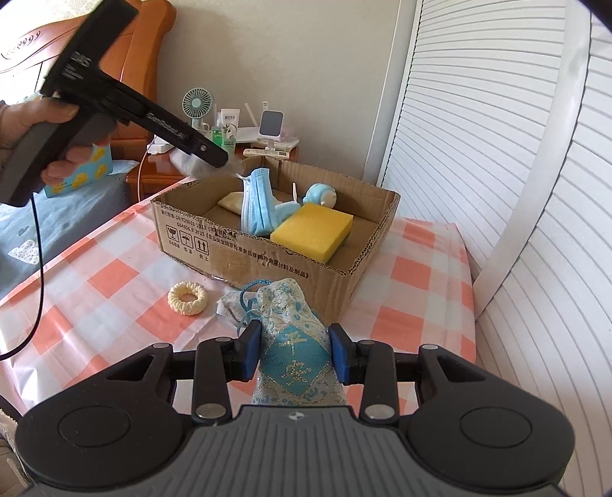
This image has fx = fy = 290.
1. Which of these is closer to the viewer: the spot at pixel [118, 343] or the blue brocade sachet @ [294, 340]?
the blue brocade sachet @ [294, 340]
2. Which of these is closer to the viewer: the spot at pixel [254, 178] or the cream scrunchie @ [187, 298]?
the cream scrunchie @ [187, 298]
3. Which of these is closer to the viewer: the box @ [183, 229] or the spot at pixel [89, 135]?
the spot at pixel [89, 135]
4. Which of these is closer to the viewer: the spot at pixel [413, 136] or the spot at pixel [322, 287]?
the spot at pixel [322, 287]
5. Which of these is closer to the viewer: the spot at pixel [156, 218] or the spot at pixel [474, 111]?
the spot at pixel [156, 218]
